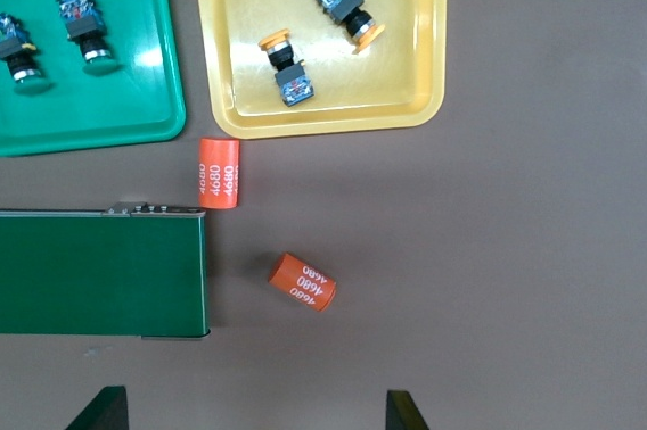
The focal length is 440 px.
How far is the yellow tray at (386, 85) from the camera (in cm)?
49.0
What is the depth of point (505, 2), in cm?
49.5
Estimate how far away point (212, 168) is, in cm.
51.2
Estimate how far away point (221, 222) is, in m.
0.570
